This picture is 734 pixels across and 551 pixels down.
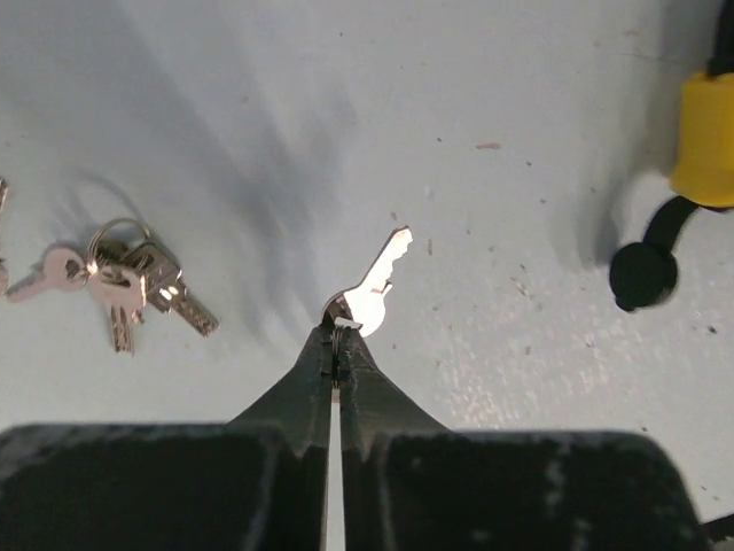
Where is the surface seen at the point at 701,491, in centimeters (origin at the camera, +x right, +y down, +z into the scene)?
(16.7, 10.8, 25.3)

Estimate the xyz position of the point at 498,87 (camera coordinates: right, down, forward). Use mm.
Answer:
(38, -55, 146)

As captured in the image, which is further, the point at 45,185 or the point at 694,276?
the point at 694,276

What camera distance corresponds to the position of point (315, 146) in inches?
5.84

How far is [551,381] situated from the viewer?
20.6 cm

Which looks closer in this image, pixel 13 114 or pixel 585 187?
pixel 13 114

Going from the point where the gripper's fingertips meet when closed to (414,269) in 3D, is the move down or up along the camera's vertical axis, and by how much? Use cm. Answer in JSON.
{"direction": "up", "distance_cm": 2.1}

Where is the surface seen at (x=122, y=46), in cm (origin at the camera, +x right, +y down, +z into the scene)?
(-6.6, -6.2, 12.9)

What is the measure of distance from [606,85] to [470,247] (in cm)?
6.3

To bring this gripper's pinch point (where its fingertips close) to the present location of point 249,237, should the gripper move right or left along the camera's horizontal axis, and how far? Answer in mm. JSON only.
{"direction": "left", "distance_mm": 30}

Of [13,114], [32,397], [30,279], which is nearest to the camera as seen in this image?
[13,114]

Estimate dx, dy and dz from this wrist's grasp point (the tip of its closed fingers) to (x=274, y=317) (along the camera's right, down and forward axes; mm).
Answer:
(-25, -4, 27)

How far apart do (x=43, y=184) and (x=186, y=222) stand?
0.142ft

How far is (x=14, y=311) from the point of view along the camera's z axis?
16.3cm

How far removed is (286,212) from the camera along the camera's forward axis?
0.517 ft

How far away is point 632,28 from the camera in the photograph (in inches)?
5.62

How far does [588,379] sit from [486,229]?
8.7cm

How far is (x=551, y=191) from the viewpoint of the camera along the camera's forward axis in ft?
0.54

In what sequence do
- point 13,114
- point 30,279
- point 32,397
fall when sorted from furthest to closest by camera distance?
point 32,397 → point 30,279 → point 13,114

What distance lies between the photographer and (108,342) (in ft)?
0.57

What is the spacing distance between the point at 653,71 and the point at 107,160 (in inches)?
6.47

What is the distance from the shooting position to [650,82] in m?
0.15

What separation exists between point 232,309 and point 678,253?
0.16m

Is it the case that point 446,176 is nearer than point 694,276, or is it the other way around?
point 446,176

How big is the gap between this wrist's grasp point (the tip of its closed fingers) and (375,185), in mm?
49

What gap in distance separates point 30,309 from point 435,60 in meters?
0.15

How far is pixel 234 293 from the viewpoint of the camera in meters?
0.17
